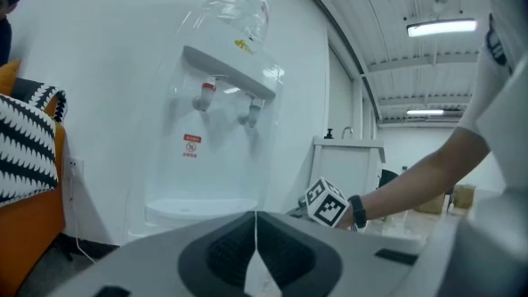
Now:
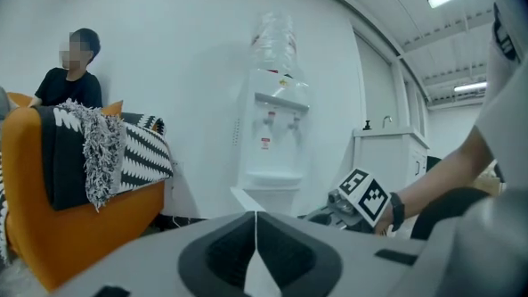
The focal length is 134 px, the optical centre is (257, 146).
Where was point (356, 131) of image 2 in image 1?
[317, 139]
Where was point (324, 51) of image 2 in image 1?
[296, 46]
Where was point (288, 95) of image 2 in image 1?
[245, 67]
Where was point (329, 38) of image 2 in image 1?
[304, 36]
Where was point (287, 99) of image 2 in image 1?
[242, 72]
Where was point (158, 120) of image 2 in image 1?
[59, 94]
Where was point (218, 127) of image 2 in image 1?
[136, 112]
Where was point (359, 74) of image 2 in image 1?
[326, 80]
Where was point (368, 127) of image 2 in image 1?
[329, 136]
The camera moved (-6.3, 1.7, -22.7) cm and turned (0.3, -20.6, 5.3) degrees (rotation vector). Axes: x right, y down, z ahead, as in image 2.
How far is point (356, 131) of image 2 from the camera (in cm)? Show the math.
Match in image 1: (317, 139)
Lens distortion: too large to triangulate
Estimated depth ~ 101.1 cm
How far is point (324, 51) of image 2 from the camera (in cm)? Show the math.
Match in image 1: (296, 46)
Lens distortion: too large to triangulate
Estimated depth ~ 98.4 cm
